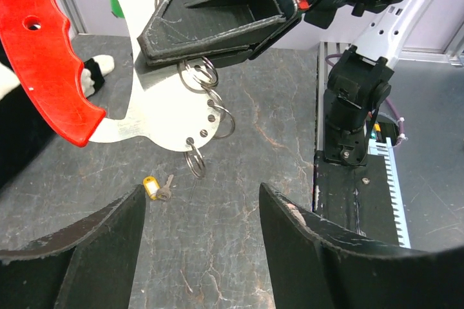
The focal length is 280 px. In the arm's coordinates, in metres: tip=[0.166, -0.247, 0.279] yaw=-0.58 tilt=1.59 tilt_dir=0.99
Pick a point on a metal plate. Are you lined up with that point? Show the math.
Metal plate: pixel (169, 112)
Where the gripper would land if lowered vertically: (223, 306)
Error right in the picture: about -0.012 m
Error up in the picture: about 0.022 m
Picture right, in the arm's axes = (cos(yaw), sin(yaw)) = (cos(-0.58), sin(-0.58)) = (0.836, -0.548)
Picture up, in the arm's axes = (-sin(yaw), cos(yaw)) = (0.548, 0.836)
Move = error right * picture right + error up * picture up = -0.012 * (0.836, -0.548) + 0.022 * (0.548, 0.836) = (0.002, 0.025) m
Goal = tip + move = (0.166, -0.247) + (0.002, 0.025) = (0.168, -0.222) m
Length of the move = sqrt(0.002^2 + 0.025^2) = 0.025 m
Lined up (within 0.02 m)? 0.025 >= 0.02, so no
